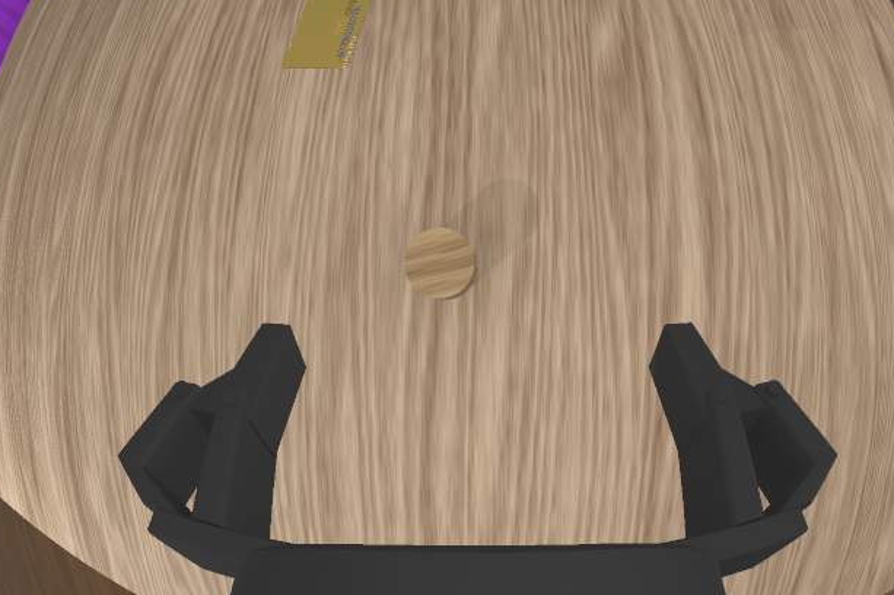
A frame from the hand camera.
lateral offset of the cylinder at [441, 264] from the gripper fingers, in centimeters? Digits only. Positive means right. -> -1.8
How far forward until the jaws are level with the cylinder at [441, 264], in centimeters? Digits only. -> 10.0
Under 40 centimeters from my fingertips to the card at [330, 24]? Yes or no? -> Yes.
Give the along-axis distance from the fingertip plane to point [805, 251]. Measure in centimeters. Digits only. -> 11.0
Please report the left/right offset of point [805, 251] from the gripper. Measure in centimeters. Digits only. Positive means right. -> +21.4
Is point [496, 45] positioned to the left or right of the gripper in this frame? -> right
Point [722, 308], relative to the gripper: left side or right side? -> right
